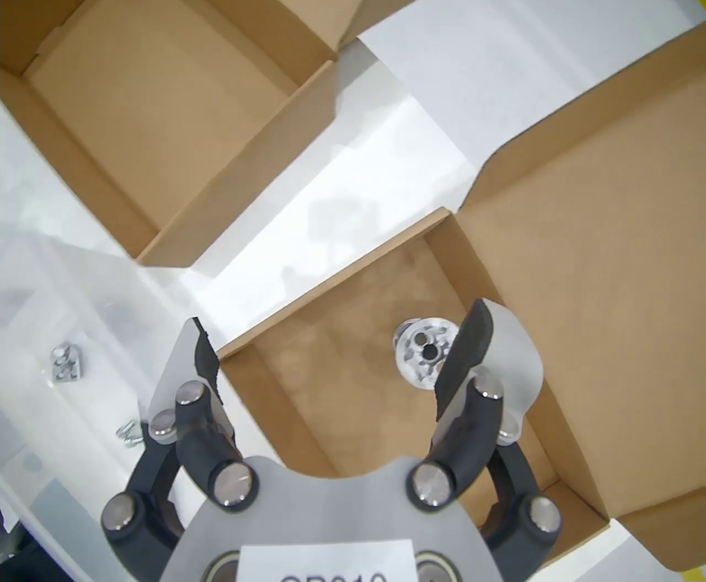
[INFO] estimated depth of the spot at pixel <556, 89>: 71.7 cm
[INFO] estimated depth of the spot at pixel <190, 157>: 26.2 cm
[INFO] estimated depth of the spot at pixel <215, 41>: 25.2 cm
